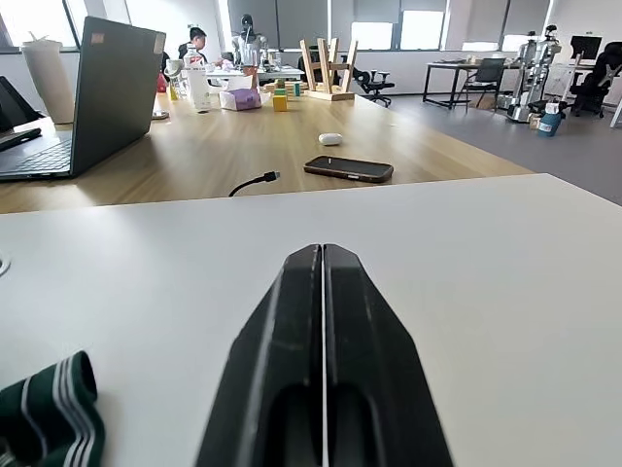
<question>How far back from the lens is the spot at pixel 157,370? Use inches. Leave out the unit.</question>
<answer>7.1</answer>
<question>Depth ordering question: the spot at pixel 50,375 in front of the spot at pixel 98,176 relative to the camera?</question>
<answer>yes</answer>
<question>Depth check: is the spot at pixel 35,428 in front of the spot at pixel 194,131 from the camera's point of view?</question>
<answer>yes</answer>
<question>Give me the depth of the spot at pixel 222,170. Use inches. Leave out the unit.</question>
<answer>20.9</answer>
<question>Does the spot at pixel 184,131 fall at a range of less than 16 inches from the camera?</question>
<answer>no</answer>
